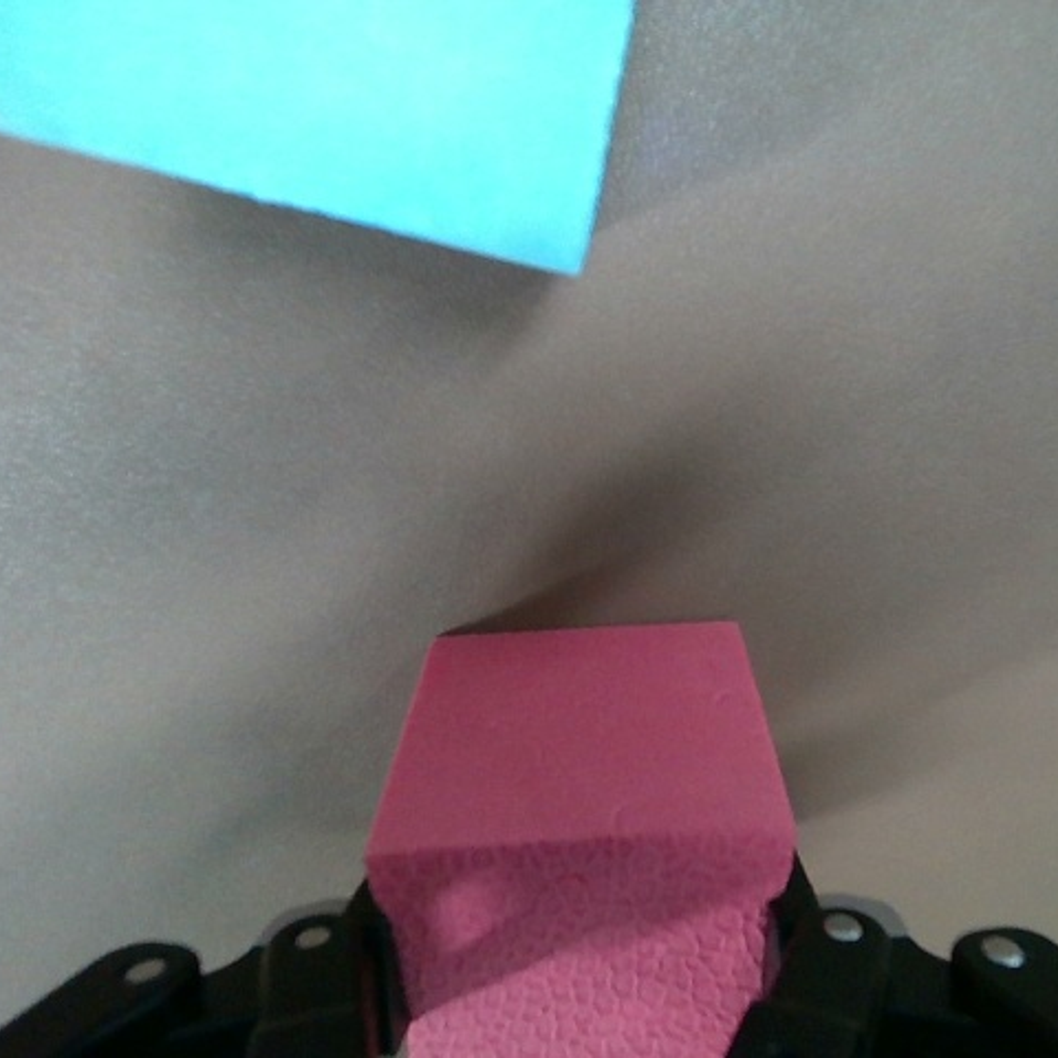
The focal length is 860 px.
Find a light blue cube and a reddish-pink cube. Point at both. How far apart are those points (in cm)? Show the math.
Light blue cube: at (318, 113), depth ≈ 8.1 cm
Reddish-pink cube: at (583, 827), depth ≈ 11.8 cm
Difference in the image plane ≈ 8.4 cm
Depth difference = 11.8 - 8.1 = 3.7 cm
Total distance = sqrt(difference in the image plane^2 + depth difference^2) = sqrt(8.4^2 + 3.7^2) = 9.2 cm
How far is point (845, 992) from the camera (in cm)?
9.7
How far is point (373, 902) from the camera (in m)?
0.12
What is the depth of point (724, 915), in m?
0.12
